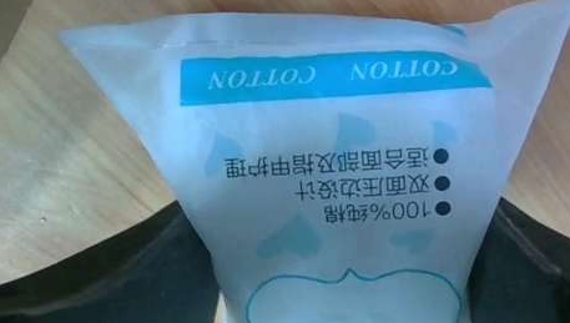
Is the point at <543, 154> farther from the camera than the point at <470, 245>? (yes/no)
Yes.
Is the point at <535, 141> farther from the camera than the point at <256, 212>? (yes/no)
Yes.
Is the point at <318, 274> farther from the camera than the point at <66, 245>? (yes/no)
No.
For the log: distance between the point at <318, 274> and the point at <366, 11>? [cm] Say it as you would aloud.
Six centimetres.
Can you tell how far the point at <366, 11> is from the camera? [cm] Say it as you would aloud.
Thirteen centimetres.
